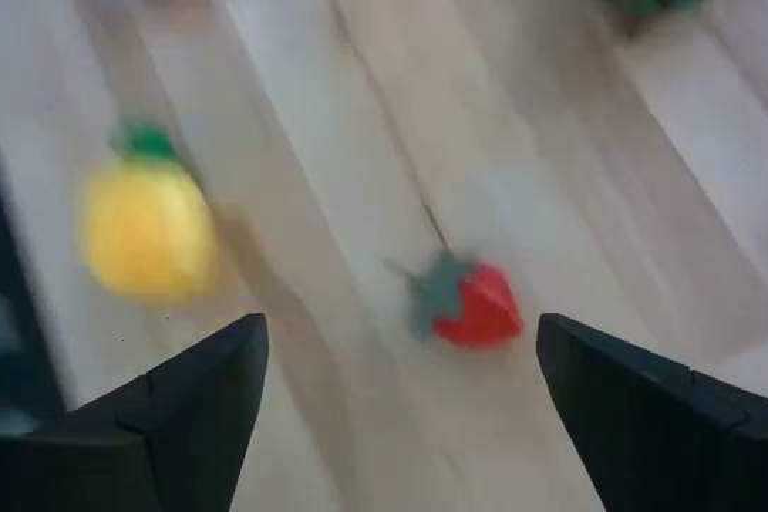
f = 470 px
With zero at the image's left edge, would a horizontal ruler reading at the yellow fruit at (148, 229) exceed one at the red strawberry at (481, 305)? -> No
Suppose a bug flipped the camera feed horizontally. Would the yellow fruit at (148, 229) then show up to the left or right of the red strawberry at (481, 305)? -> Right
